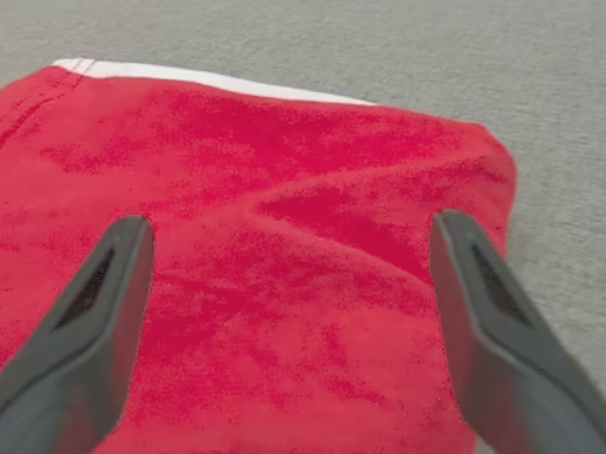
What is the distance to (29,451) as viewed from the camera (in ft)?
0.228

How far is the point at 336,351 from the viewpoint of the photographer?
0.480 ft

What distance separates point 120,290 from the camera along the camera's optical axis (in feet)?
0.288

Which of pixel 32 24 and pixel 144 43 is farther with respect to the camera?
pixel 32 24

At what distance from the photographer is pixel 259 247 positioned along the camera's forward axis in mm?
157

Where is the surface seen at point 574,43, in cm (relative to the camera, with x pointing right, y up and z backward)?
(12.1, 8.2, -30.5)

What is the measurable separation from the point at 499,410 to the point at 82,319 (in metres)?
0.050

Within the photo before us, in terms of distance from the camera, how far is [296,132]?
181 millimetres

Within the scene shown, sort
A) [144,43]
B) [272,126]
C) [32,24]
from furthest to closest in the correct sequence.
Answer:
[32,24]
[144,43]
[272,126]

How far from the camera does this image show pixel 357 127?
7.03 inches

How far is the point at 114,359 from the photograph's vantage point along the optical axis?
8.4 cm

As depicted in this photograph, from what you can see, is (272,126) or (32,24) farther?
(32,24)

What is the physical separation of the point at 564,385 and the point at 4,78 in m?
0.341

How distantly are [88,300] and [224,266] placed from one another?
6.7cm

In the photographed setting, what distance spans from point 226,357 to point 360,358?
2.8 cm

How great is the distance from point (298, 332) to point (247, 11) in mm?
272

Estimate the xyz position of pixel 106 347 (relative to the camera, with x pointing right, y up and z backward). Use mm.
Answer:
(-23, -14, -82)

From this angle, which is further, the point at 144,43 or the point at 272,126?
the point at 144,43

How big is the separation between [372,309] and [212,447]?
0.144 ft

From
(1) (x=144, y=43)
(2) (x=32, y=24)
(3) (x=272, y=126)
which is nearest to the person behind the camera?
(3) (x=272, y=126)

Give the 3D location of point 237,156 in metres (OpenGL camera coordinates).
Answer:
(-0.018, 0.019, -0.182)

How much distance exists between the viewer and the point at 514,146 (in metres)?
0.246

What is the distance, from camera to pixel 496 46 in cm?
30.8
